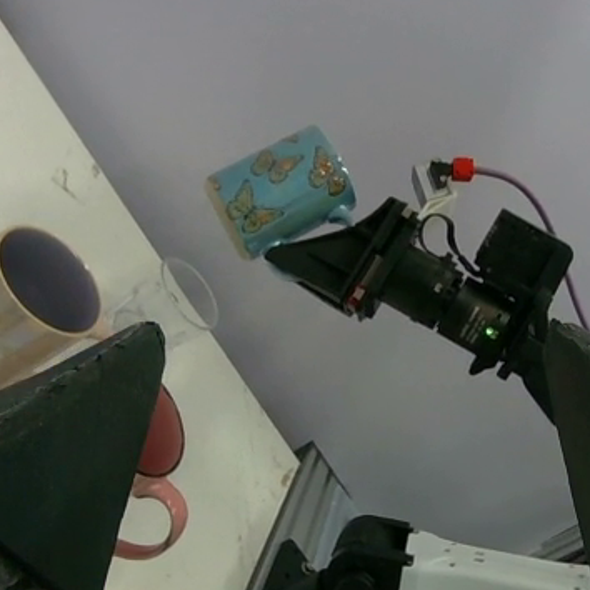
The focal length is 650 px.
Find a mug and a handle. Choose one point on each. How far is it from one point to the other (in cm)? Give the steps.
Mug: pixel (285, 189), depth: about 54.3 cm
Handle: pixel (164, 492), depth: about 42.3 cm
Difference across the image: about 22.0 cm
Depth difference = 54.3 - 42.3 = 12.0 cm
Straight-line distance = sqrt(difference across the image^2 + depth difference^2) = sqrt(22.0^2 + 12.0^2) = 25.1 cm
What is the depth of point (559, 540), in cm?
89.7
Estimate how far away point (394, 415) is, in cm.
88.8
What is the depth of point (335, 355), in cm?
87.9
